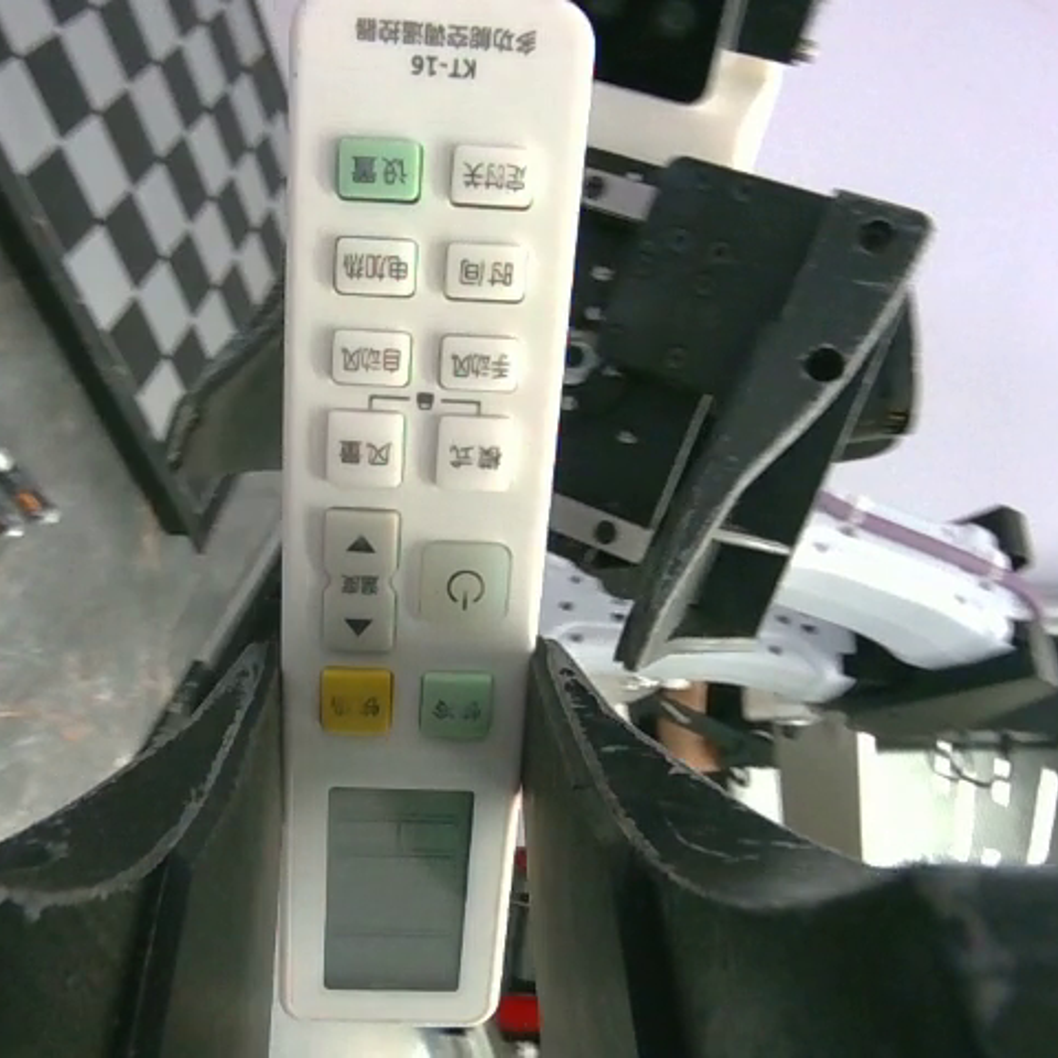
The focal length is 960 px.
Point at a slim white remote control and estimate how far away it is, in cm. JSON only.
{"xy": [439, 82], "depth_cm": 10.9}
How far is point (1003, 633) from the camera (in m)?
0.455
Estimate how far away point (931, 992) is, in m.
0.034
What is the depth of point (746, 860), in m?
0.066
